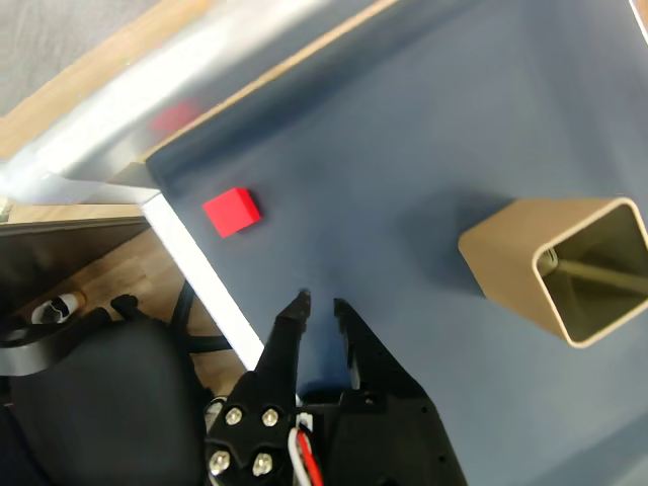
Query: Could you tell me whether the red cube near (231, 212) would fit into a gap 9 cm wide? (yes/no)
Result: Yes
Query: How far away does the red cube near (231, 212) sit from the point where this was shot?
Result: Roughly 19.1 cm
